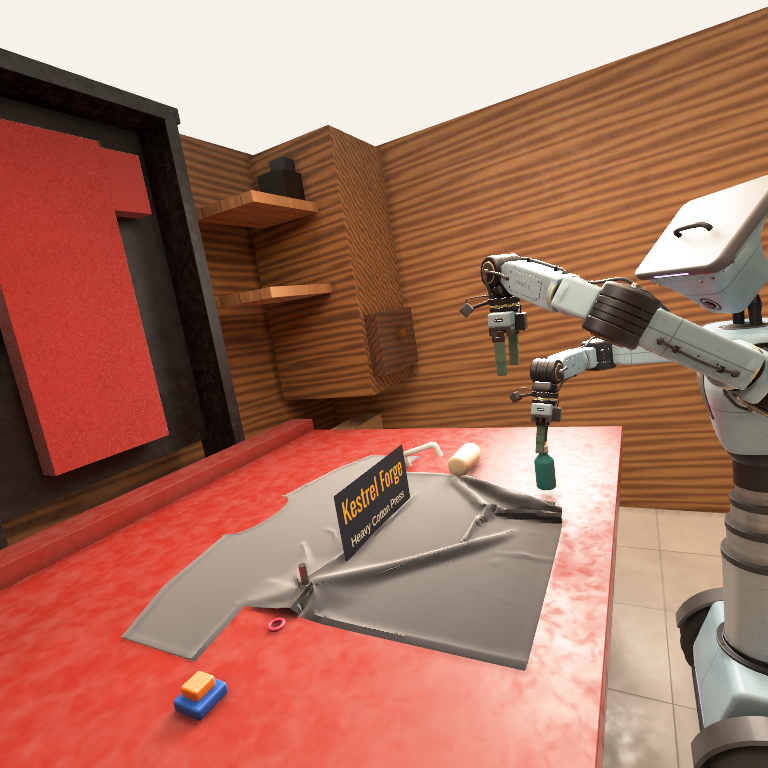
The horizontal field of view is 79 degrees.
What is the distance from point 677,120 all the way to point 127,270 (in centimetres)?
251.5

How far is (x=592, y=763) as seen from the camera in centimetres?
55.4

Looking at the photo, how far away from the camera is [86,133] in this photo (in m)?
1.797

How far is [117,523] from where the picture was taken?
1.496 meters

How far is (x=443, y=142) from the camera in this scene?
266.4 cm

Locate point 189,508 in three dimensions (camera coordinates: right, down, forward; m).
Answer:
(-0.667, 0.427, 1.587)

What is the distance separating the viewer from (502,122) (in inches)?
98.36

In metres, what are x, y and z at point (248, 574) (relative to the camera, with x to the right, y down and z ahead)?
(-0.322, 0.452, 1.099)

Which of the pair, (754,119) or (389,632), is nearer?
(389,632)

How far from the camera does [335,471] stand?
1.718 metres

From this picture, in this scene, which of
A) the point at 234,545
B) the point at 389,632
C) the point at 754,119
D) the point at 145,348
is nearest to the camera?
the point at 389,632

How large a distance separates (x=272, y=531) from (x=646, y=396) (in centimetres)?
209.7

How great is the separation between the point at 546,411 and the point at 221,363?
57.49 inches

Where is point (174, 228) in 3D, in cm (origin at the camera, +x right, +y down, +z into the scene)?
(-90.9, -67.4, 200.9)

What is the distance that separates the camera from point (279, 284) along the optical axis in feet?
8.975

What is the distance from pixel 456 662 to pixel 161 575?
79.8 cm

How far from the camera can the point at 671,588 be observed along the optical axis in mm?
1927

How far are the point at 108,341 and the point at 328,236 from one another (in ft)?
4.090

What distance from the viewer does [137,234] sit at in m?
1.958

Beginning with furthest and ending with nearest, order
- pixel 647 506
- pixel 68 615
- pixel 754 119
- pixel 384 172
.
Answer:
pixel 384 172
pixel 647 506
pixel 754 119
pixel 68 615

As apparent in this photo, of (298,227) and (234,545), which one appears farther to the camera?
(298,227)

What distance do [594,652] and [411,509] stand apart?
2.106 ft

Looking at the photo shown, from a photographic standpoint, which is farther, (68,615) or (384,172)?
(384,172)
